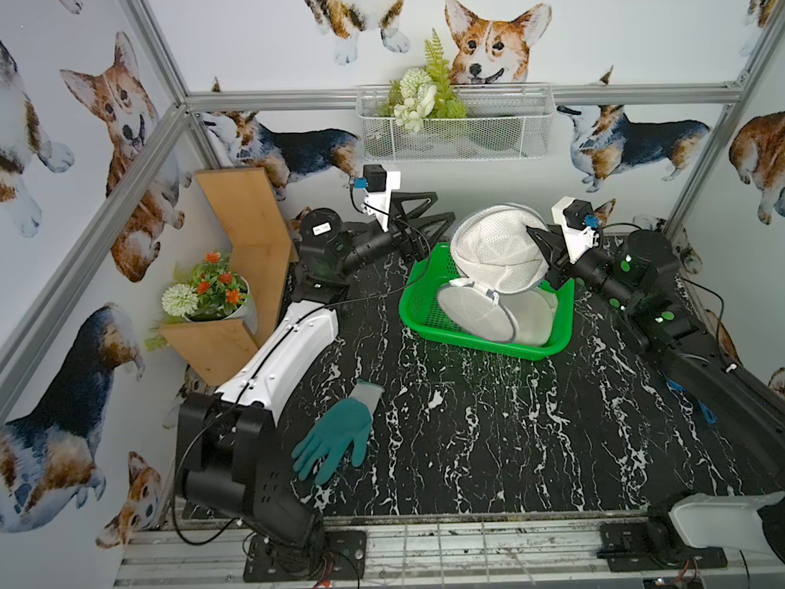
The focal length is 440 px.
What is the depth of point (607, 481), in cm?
83.6
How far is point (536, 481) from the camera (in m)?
0.834
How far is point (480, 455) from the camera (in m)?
0.867
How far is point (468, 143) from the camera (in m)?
0.982
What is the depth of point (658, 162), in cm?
110.5
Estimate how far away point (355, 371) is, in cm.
98.2
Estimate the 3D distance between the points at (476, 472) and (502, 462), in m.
0.055
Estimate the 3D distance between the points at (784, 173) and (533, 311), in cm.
56.7
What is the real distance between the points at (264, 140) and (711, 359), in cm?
99.0
